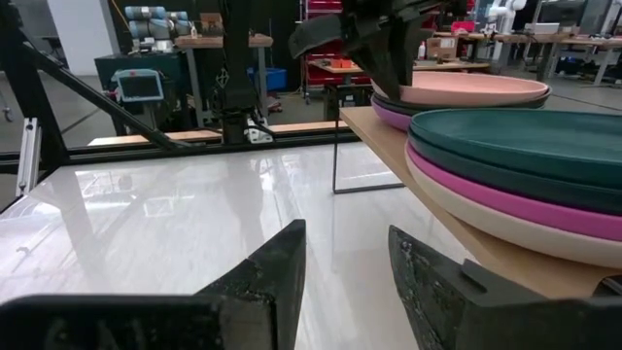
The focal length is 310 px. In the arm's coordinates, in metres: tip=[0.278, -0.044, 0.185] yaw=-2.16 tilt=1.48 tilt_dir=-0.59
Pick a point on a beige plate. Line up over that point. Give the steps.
Beige plate: at (565, 244)
Spot straight below the gripper: below the picture
Offset right in the picture ≈ 0.108 m
Offset up in the picture ≈ 0.026 m
Picture right, in the arm's axes = (cos(yaw), sin(yaw)) = (cos(-2.16), sin(-2.16)) = (-0.556, -0.831)
Picture up, in the arm's axes = (-sin(yaw), cos(yaw)) = (0.831, -0.556)
Move = offset right × picture right + offset up × picture up = 0.108 × (-0.556, -0.831) + 0.026 × (0.831, -0.556) = (-0.038, -0.104) m
New position = tip + move = (0.278, -0.044) + (-0.038, -0.104) = (0.240, -0.148) m
Length of the move = √((-0.038)² + (-0.104)²) = 0.111 m
Lined up before moving (within 0.02 m)? 0.111 ≥ 0.02, so no
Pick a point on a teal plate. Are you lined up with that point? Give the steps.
Teal plate: at (558, 145)
Spot straight below the gripper: below the picture
Offset right in the picture ≈ 0.186 m
Offset up in the picture ≈ 0.144 m
Picture right, in the arm's axes = (cos(yaw), sin(yaw)) = (cos(-2.16), sin(-2.16)) = (-0.556, -0.831)
Picture up, in the arm's axes = (-sin(yaw), cos(yaw)) = (0.831, -0.556)
Move = offset right × picture right + offset up × picture up = 0.186 × (-0.556, -0.831) + 0.144 × (0.831, -0.556) = (0.016, -0.235) m
New position = tip + move = (0.278, -0.044) + (0.016, -0.235) = (0.294, -0.279) m
Length of the move = √(0.016² + (-0.235)²) = 0.236 m
Lined up (within 0.02 m)? 0.236 ≥ 0.02, so no
